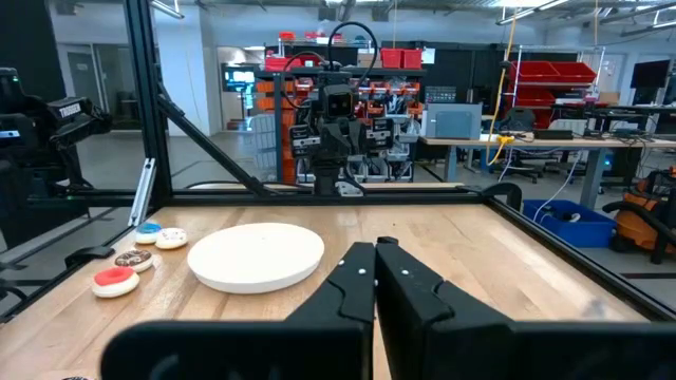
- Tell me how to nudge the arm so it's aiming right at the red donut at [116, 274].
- Left: 0.295 m, down: 0.198 m
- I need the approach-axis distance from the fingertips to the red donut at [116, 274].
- 0.273 m
